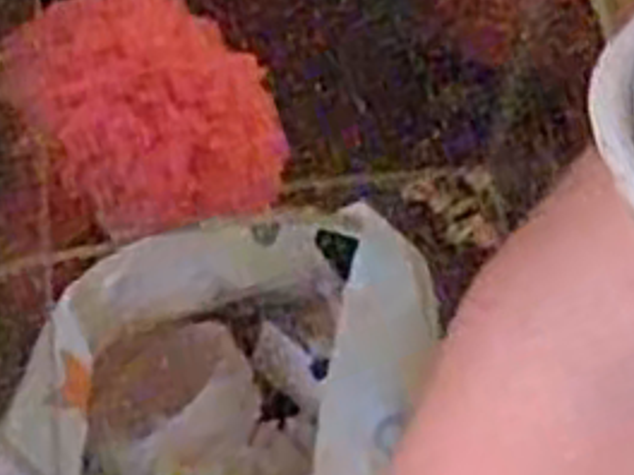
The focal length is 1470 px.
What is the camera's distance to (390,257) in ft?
1.942

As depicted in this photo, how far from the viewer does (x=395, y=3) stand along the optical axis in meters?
0.827

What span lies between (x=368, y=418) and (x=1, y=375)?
0.538 feet

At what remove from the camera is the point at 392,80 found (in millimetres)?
864

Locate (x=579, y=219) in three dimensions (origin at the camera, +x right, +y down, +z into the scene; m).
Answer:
(0.057, -0.004, 0.323)

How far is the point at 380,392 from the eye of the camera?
557 millimetres

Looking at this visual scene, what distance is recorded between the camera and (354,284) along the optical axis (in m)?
0.591

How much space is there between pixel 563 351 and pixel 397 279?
274mm

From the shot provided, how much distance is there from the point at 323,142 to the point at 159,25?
159mm

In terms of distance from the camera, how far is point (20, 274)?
62.4 cm

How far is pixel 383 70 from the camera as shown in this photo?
2.812 ft

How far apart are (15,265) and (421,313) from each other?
176 mm

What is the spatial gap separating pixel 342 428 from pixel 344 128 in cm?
34.5

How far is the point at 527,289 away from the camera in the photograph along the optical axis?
12.80 inches

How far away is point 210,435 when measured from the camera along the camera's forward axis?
0.654 metres

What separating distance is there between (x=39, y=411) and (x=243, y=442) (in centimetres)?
10.7

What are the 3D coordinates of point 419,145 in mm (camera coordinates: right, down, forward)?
(61, -56, 900)

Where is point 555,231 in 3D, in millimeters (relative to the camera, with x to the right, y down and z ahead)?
(52, -1, 327)
